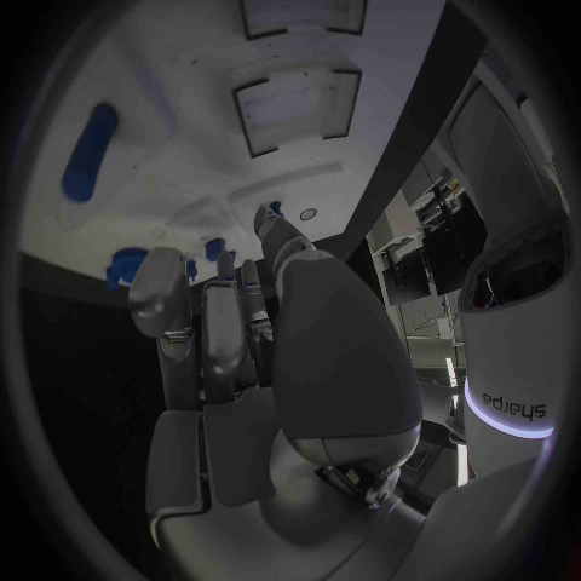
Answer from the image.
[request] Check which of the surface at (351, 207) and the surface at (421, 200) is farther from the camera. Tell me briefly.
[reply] Probably the surface at (421, 200).
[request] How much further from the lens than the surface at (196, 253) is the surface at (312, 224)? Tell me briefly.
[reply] 1.4 inches more distance.
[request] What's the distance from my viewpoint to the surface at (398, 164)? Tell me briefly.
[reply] Looks like 6.0 inches.
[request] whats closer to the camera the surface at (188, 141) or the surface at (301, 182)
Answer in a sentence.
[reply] I'd say the surface at (188, 141).
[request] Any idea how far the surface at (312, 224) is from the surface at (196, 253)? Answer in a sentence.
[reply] They're about 6.6 inches apart.
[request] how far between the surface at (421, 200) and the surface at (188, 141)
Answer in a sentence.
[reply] The distance is about 48.4 inches.
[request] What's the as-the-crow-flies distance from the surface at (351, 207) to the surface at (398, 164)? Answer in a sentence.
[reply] I'd say 3.4 inches.
